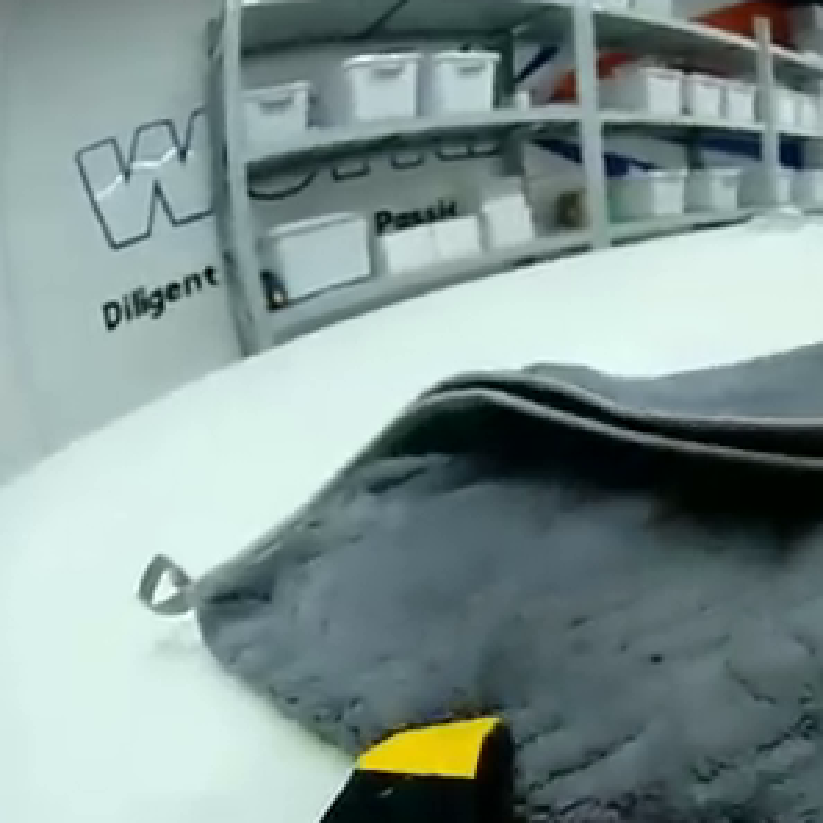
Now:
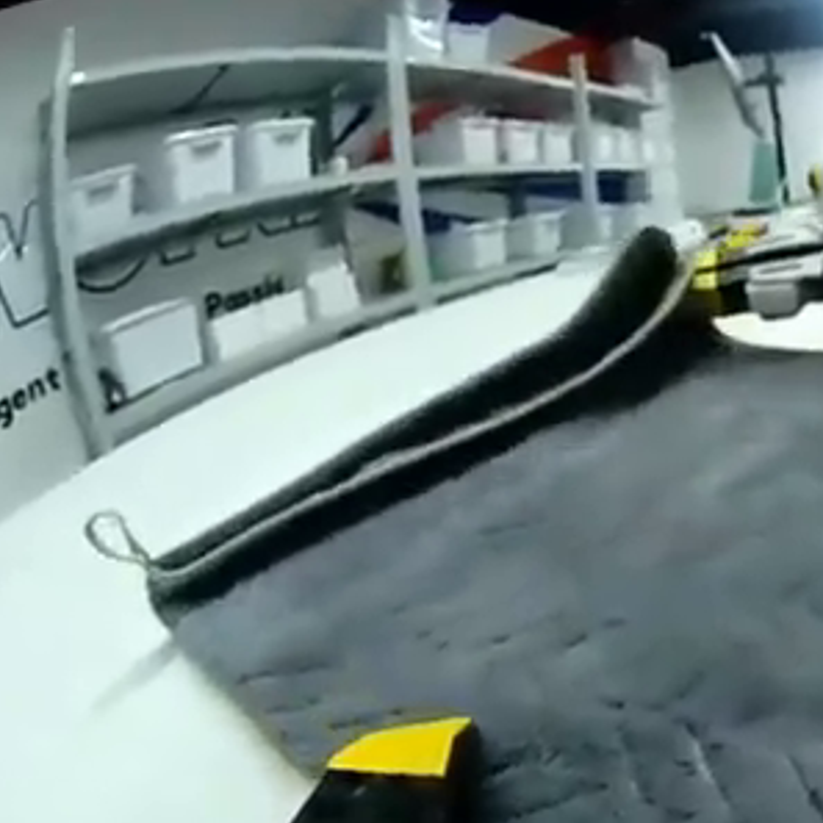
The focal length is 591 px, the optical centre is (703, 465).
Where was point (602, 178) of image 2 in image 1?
[783, 141]
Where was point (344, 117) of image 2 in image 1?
[526, 56]
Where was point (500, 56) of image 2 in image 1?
[684, 12]
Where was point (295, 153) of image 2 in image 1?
[477, 85]
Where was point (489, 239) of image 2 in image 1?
[667, 188]
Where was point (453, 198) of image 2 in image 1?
[631, 143]
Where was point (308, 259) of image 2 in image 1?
[484, 187]
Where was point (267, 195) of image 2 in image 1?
[446, 123]
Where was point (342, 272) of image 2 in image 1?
[518, 204]
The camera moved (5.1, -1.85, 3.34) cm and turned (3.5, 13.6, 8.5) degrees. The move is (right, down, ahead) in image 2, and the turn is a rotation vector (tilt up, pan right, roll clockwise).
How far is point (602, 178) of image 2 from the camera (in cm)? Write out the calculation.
In image 1: (783, 141)
Lens distortion: too large to triangulate
Depth by eye: about 418.7 cm
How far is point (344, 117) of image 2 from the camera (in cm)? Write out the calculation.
In image 1: (526, 56)
Lens distortion: too large to triangulate
Depth by eye: about 222.2 cm
